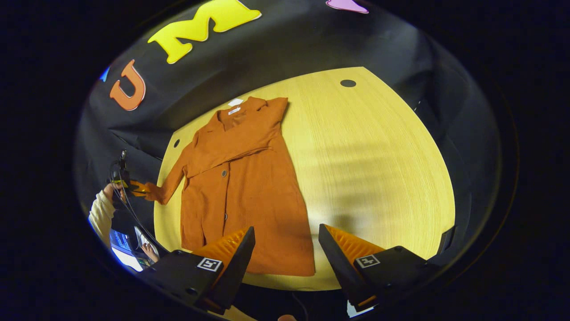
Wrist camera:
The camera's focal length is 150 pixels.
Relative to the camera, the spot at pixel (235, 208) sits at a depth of 30.8 cm.
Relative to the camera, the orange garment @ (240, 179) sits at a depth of 34.0 cm.
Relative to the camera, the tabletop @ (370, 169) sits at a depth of 25.7 cm.
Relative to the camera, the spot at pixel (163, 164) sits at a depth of 61.4 cm.
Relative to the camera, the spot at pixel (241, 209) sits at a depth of 30.3 cm.
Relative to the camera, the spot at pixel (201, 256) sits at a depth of 6.6 cm.
